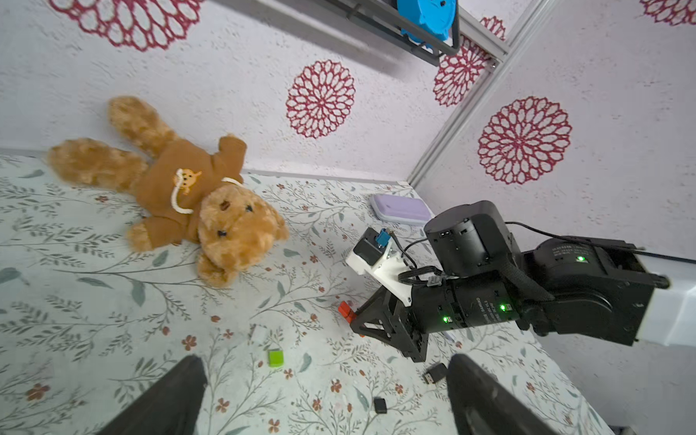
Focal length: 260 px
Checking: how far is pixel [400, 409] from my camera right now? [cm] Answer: 38.5 cm.
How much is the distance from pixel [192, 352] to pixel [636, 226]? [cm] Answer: 85.0 cm.
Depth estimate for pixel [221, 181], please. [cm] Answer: 39.0 cm.
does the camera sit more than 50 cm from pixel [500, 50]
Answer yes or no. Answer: Yes.
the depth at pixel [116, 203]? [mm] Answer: 380 mm.
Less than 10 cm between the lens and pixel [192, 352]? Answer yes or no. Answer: No.
